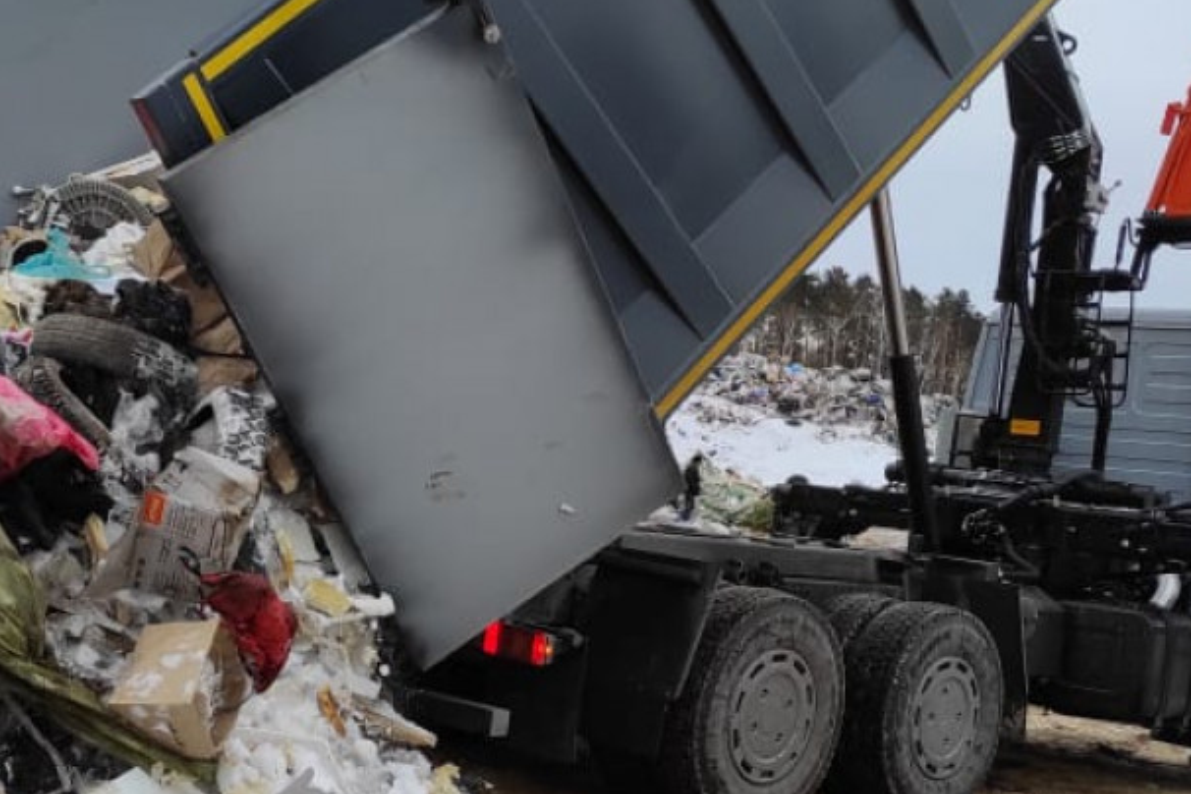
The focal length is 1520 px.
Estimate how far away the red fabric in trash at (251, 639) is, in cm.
389.6
